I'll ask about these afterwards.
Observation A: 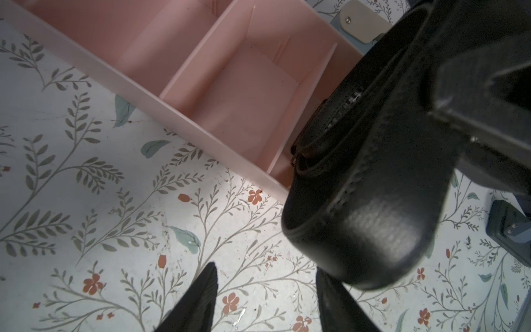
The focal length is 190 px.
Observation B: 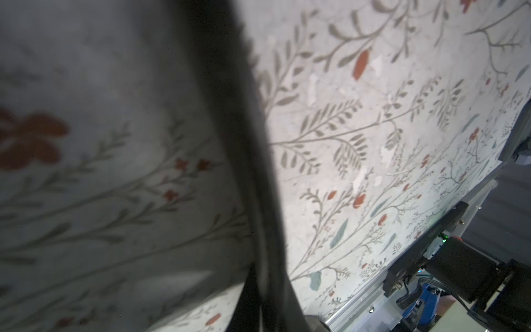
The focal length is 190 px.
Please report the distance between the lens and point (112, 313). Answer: About 6.4 cm.
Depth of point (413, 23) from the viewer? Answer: It's roughly 8.2 cm from the lens.
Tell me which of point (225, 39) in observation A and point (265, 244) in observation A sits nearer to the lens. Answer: Point (225, 39) in observation A is closer to the camera.
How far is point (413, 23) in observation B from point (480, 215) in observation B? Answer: About 66.0 cm apart.
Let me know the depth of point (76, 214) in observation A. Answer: Somewhere near 14.3 cm.
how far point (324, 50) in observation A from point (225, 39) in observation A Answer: Close to 8.2 cm.
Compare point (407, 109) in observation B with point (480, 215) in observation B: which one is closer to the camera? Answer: Point (407, 109) in observation B is closest.
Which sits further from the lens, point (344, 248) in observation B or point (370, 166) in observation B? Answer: Point (344, 248) in observation B.
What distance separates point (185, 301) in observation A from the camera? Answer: Point (185, 301) in observation A sits about 6.9 cm away.
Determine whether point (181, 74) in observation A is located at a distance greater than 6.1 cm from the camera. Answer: yes
